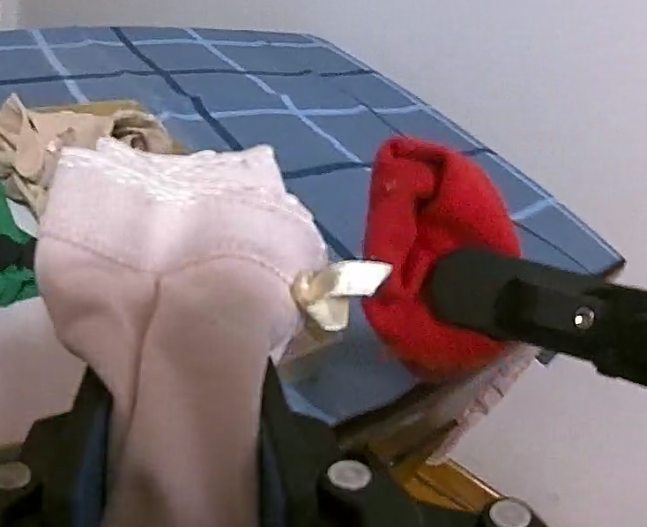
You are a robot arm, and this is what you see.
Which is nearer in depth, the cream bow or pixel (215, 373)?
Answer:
pixel (215, 373)
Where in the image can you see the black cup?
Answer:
not in frame
